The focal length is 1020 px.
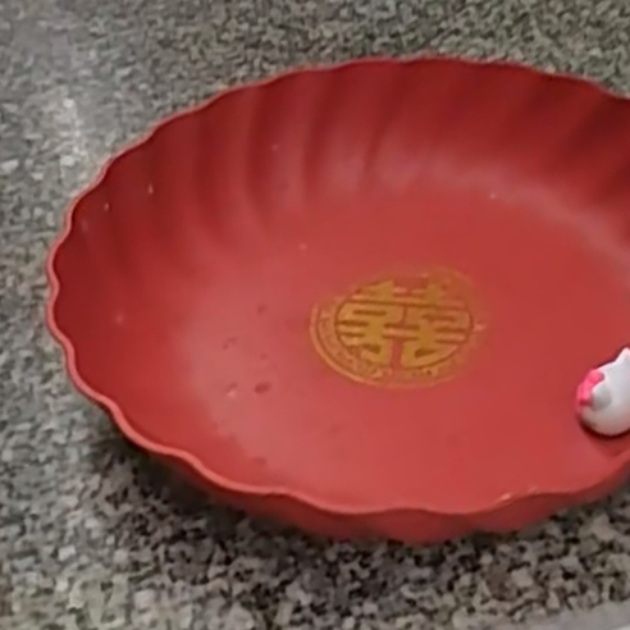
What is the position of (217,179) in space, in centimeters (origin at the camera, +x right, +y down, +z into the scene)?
(-4.2, -5.8, 43.7)

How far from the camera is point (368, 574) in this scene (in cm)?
30.9

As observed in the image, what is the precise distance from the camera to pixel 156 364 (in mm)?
379

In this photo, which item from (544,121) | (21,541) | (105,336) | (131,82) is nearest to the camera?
(21,541)

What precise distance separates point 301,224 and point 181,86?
0.525 feet

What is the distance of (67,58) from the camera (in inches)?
23.15

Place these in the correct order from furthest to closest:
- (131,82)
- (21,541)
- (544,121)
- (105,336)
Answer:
(131,82) > (544,121) > (105,336) > (21,541)

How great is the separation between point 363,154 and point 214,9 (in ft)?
0.70

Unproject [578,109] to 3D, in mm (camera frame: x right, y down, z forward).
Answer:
(111, -87, 424)

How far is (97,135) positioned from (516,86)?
0.22 metres

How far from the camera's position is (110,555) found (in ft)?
1.06

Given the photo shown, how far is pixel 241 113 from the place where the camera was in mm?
440

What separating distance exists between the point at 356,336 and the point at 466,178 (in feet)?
0.36

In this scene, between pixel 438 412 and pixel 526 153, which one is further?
pixel 526 153

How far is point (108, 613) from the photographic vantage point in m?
0.31

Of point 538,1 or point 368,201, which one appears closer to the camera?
point 368,201

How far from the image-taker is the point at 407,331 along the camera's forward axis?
0.38 metres

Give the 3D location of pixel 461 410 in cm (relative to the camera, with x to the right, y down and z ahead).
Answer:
(5.1, 3.3, 35.2)

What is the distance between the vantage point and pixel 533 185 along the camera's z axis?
439 millimetres

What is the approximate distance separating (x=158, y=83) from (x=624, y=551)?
36.6cm

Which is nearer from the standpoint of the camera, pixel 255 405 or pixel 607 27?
pixel 255 405

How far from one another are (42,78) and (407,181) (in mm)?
236

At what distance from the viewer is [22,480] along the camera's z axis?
0.35 meters
